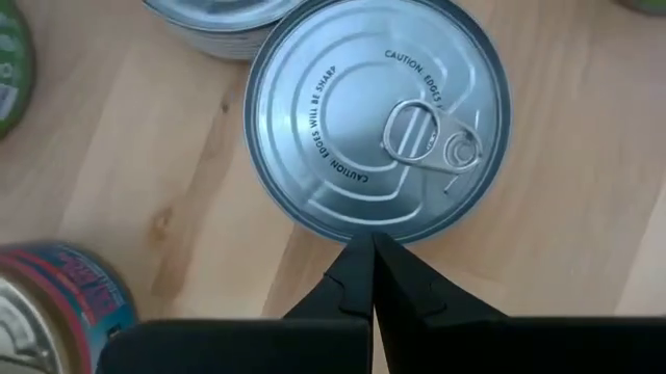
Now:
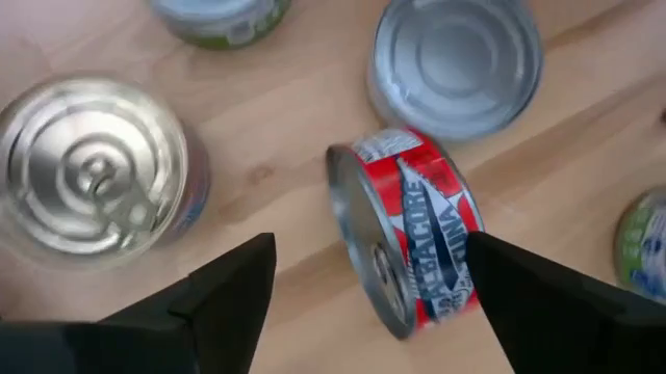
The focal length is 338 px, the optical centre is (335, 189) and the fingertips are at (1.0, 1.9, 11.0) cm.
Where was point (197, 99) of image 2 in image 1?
[30, 208]
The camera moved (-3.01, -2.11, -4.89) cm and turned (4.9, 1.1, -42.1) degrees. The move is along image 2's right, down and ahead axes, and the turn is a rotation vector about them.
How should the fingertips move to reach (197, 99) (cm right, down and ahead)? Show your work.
Same point in image 1: (30, 208)
Lens distortion: small
Corrected for the turn = (30, 208) rotated by (-4.9, -1.1, 42.1) degrees = (81, 23)
Parallax in x = 81 - 197 = -116 px
Pixels from centre = 81 - 335 = -254 px
Depth = (focal length × move right - pixels from centre × move ahead) / parallax = (338 × (-3.01) - (-254) × (-4.89)) / (-116) = (-1017.38 - 1242.06) / (-116) = -2259.44 / (-116) = 19.5 cm
Right of the camera ≈ -8.1 cm
Down from the camera ≈ -5.3 cm
From the fingertips = (right, down, depth) - fingertips = (-8.1, -5.3, 19.5) - (1.0, 1.9, 11.0) = (-9.1, -7.2, 8.5) cm
Between the fingers? no
